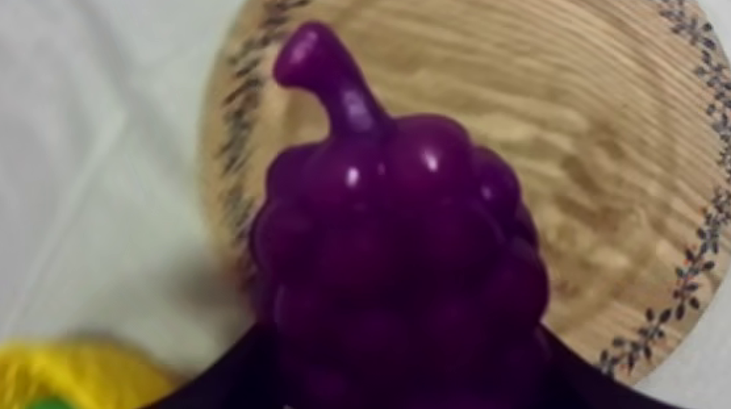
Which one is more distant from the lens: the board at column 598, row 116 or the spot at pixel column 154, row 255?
the spot at pixel column 154, row 255
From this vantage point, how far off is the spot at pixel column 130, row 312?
roughly 29.8 cm
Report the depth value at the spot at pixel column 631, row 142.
roughly 24.7 cm
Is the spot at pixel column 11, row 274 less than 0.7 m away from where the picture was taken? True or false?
true
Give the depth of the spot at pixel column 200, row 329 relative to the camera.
roughly 29.0 cm
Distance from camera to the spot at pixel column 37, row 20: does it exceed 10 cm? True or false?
true
